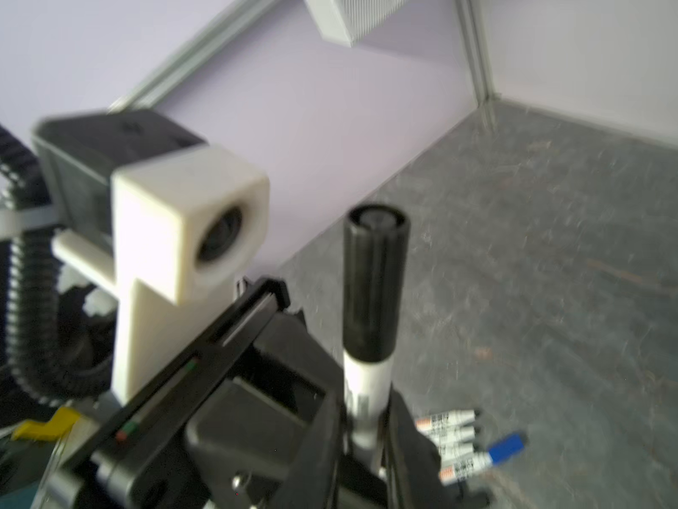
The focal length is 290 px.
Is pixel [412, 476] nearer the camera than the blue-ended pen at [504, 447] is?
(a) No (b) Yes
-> (b)
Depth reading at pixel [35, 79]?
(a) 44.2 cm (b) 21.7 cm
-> (a)
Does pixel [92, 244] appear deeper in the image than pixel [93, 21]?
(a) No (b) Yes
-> (a)
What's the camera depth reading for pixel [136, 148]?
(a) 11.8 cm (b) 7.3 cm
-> (b)
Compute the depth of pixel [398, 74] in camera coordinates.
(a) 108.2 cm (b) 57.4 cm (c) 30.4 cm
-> (b)
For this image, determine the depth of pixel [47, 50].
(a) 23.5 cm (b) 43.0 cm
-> (b)
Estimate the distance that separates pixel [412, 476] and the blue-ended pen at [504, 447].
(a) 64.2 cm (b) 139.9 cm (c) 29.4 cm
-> (c)
